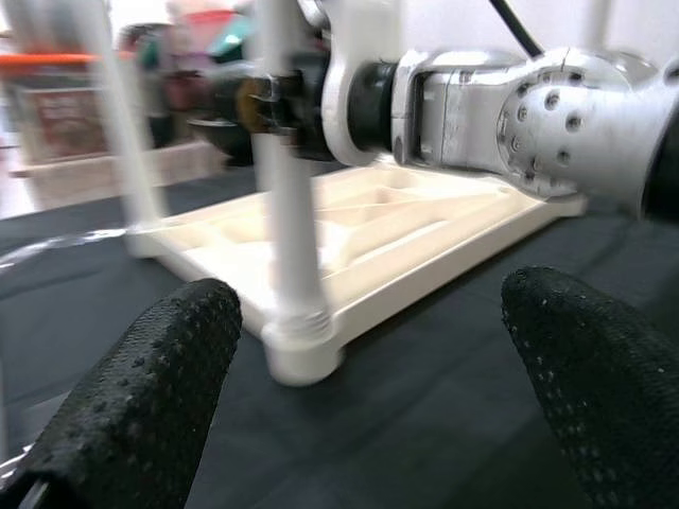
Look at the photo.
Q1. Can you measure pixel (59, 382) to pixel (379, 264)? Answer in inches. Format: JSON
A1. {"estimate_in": 10.5}

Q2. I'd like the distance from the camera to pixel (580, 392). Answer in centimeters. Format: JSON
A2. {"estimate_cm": 7.4}

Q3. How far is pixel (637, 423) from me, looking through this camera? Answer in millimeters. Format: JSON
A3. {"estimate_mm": 62}

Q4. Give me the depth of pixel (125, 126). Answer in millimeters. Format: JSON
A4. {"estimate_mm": 429}

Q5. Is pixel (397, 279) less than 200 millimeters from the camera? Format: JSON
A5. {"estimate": false}

